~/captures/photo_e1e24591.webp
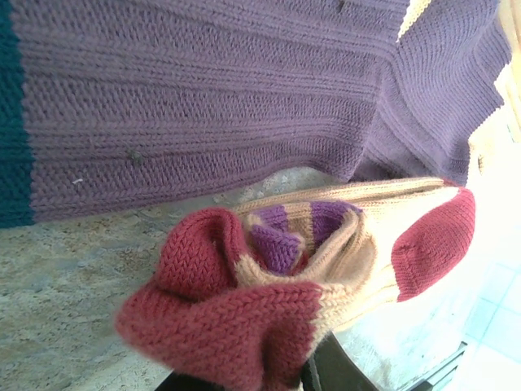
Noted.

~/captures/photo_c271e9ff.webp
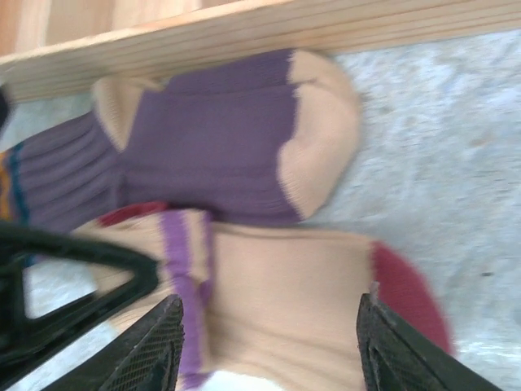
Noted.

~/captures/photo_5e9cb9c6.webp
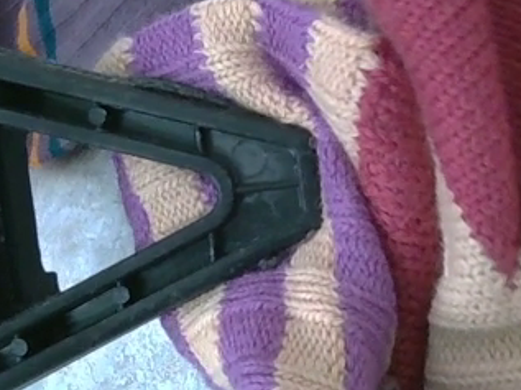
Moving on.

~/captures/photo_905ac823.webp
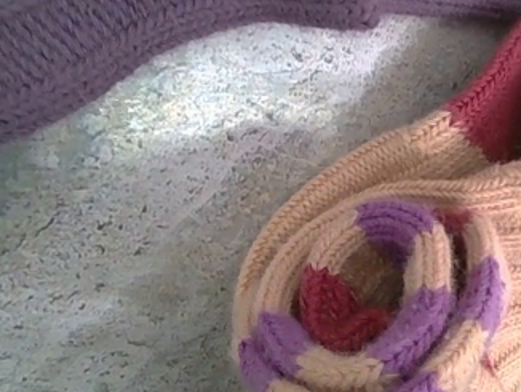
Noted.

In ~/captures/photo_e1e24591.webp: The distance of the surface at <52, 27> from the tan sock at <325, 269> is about 0.077 m.
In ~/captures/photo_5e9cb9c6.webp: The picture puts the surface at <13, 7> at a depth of 0.246 m.
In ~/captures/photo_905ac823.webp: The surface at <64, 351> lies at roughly 0.090 m from the camera.
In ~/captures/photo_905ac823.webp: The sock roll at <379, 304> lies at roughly 0.089 m from the camera.
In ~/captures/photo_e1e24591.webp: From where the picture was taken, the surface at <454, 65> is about 0.135 m away.
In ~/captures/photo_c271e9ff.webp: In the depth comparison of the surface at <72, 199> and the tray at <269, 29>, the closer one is the tray at <269, 29>.
